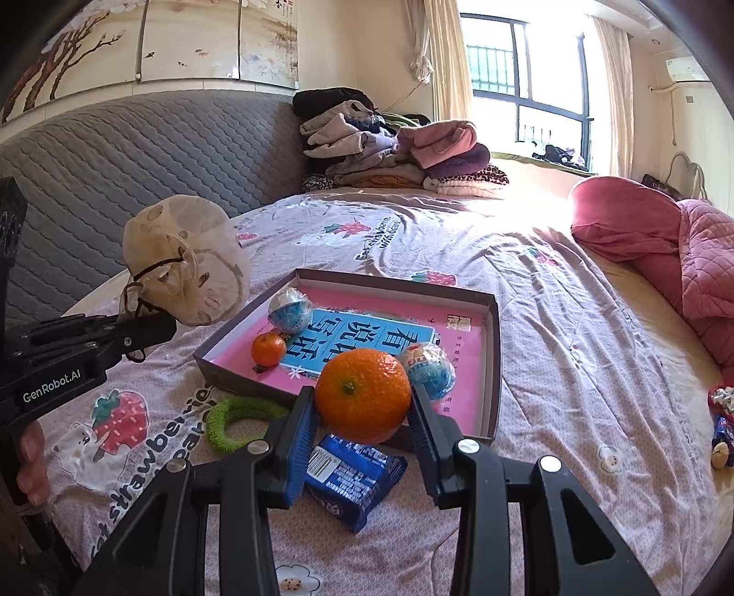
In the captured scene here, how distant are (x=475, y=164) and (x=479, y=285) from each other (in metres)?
0.876

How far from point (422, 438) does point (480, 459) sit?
23 millimetres

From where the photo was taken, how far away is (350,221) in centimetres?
68.9

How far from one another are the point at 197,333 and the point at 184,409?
0.454 feet

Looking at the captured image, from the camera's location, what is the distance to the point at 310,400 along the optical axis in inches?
4.22

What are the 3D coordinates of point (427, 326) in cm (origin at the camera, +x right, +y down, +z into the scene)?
(7.7, 0.7, 33.8)

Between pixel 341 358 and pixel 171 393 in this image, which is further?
pixel 171 393

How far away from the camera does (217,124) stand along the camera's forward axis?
0.764 m

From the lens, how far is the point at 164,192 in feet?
2.111

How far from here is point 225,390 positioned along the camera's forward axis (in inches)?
10.29

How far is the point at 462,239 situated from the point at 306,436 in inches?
22.52

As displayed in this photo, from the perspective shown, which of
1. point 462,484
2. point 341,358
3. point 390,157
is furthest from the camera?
point 390,157

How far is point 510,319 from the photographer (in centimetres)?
34.5

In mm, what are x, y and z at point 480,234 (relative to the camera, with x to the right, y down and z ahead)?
(267, -196, 584)

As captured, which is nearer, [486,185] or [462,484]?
[462,484]

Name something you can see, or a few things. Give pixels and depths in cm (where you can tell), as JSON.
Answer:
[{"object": "tray", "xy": [493, 362]}, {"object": "orange", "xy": [363, 394], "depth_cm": 9.9}, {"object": "snack packet", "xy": [353, 477], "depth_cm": 16.4}, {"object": "ring", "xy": [230, 415]}, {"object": "bedsheet", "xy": [551, 321], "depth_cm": 32.3}]

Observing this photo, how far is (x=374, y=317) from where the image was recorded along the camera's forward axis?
0.358 meters

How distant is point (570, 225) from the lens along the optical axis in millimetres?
639
